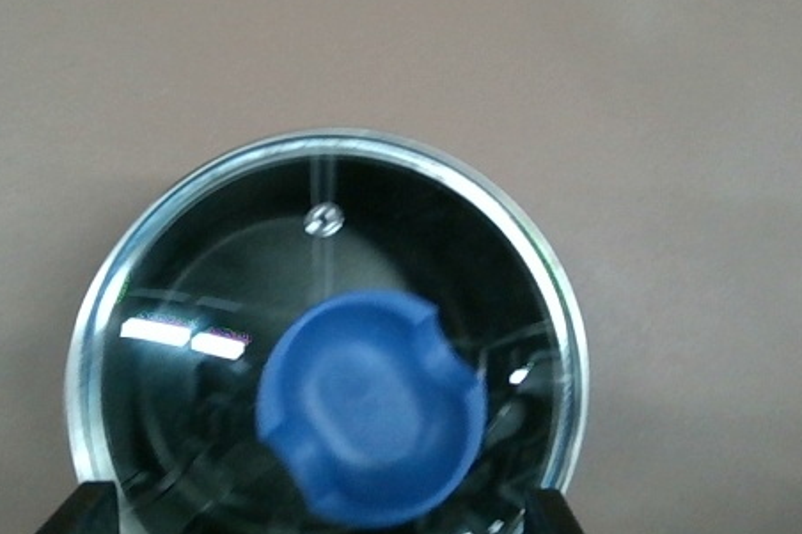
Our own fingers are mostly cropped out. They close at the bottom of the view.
- Q: Based on the wrist camera image, which vertical direction must the end effector shift to point directly at the lid located at (x=318, y=268)?
a: up b: down
- a
- remaining end effector advance to the blue knob?
a: 2 centimetres b: 4 centimetres c: 8 centimetres
- a
- Compute the depth of the lid located at (x=318, y=268) in camera coordinates.
a: 55 centimetres b: 25 centimetres
- b
- Should you shift left or right to be lined up with the blue knob?
a: left b: right
- b
